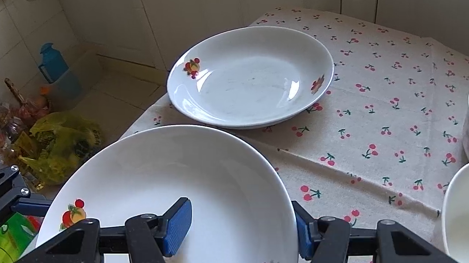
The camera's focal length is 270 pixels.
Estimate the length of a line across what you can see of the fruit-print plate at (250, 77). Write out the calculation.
Actual size ≈ 17.8 cm
Edges: (167, 92), (333, 63)
Size in the image = √((333 - 167)² + (92 - 63)²) = 169 px
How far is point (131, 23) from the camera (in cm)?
105.2
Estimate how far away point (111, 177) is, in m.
0.177
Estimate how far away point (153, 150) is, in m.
0.178
